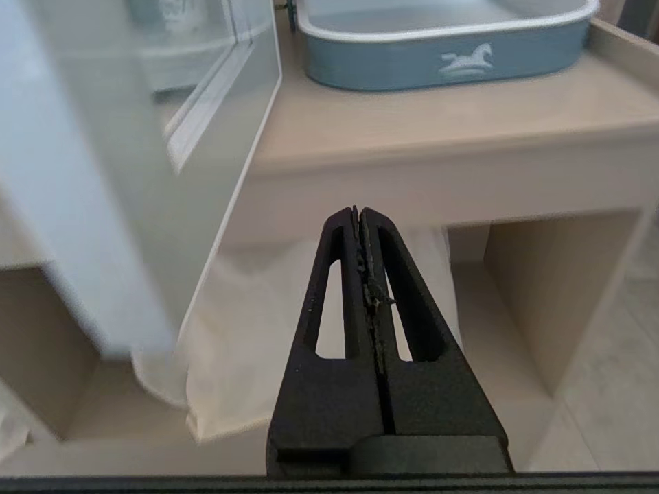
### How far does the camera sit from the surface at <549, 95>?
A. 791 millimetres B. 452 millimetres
B.

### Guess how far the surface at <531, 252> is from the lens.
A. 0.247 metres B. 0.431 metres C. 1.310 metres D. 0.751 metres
D.

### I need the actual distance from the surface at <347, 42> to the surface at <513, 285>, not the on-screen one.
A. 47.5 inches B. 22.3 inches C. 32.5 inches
B.

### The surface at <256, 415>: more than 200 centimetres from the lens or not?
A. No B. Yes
A.

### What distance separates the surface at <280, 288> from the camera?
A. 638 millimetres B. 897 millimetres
A.

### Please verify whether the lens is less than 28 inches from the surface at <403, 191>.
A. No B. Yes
B.

